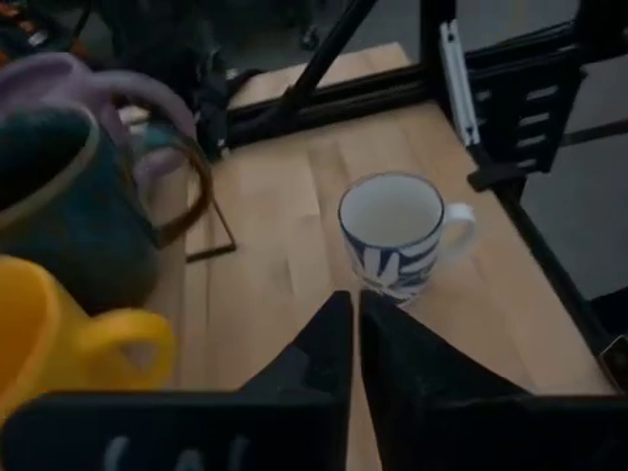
If the image were spun half a turn in its own plane, would the ribbed lavender mug at (47, 77) lie to the left or right of the flower-patterned white mug at (395, 215)?
=> right
With 12 o'clock as straight ahead, which is closer to the direction of the dark mug at (35, 202) for a viewer at the camera looking where it looks: 3 o'clock or 9 o'clock?
=> 9 o'clock
Which image half, right or left, should the arm drop a lid in so it is on the other side from the dark mug at (35, 202)?
=> right
If the ribbed lavender mug at (47, 77) were nudged slightly to the right from the camera's view, would the ribbed lavender mug at (47, 77) and the flower-patterned white mug at (395, 215) end up closer together or further apart?
=> closer together
If the image is covered over from the bottom upward, is the dark mug at (35, 202) hidden before the ribbed lavender mug at (47, 77)?
=> yes
If the camera may only move in a straight line, which of the dark mug at (35, 202) or the flower-patterned white mug at (395, 215) is the shorter trip to bump?
=> the dark mug
